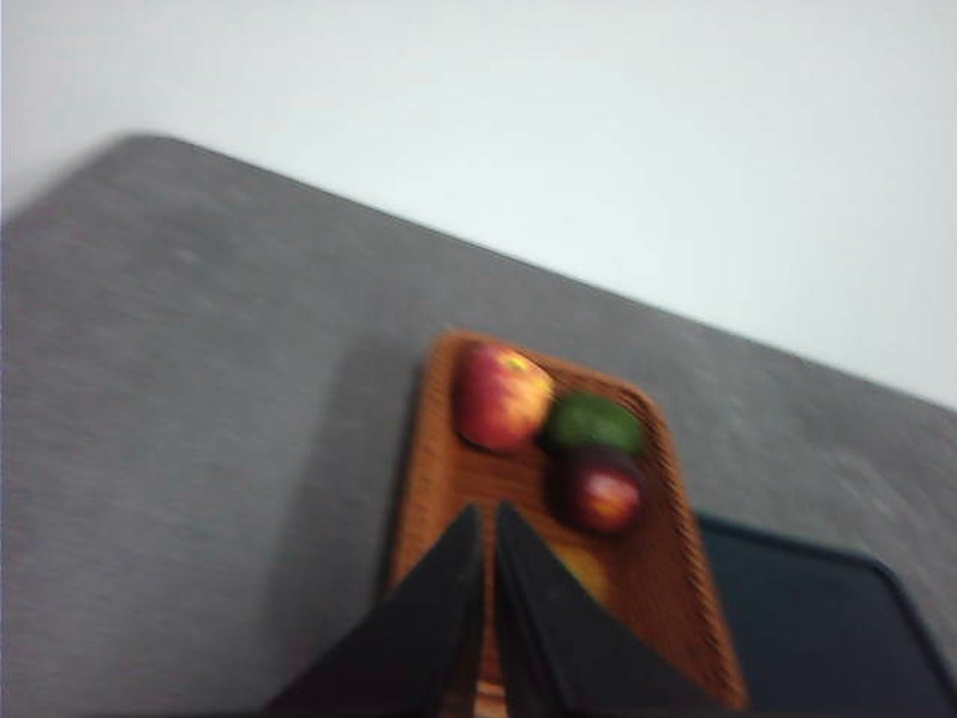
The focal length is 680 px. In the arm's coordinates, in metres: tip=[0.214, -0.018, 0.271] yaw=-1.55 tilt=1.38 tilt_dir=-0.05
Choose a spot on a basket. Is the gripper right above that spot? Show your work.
Basket: at (426, 450)
Where the gripper would land: below the image
Offset right in the image ~ 0.024 m
Offset up in the image ~ 0.231 m
Image right, in the arm's axes = (cos(yaw), sin(yaw)) = (cos(-1.55), sin(-1.55)) = (0.021, -1.000)
Image up, in the arm's axes = (-sin(yaw), cos(yaw)) = (1.000, 0.021)
Move = offset right * image right + offset up * image up = 0.024 * (0.021, -1.000) + 0.231 * (1.000, 0.021) = (0.232, -0.019) m
New position = tip + move = (0.214, -0.018) + (0.232, -0.019) = (0.446, -0.037) m
Distance to move = sqrt(0.232**2 + (-0.019)**2) = 0.233 m
Lined up (within 0.02 m)? 0.233 >= 0.02, so no
